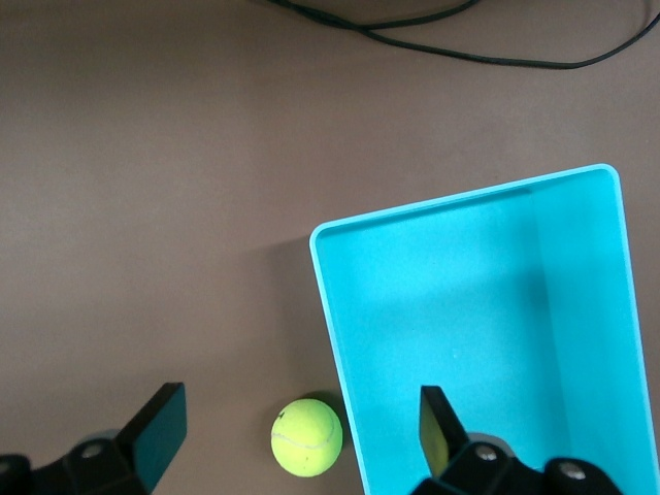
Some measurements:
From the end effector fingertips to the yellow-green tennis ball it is twenty-one centimetres.
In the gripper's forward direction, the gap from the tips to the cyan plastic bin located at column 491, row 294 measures twenty-four centimetres.
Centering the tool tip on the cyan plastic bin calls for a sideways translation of eighteen centimetres to the right.
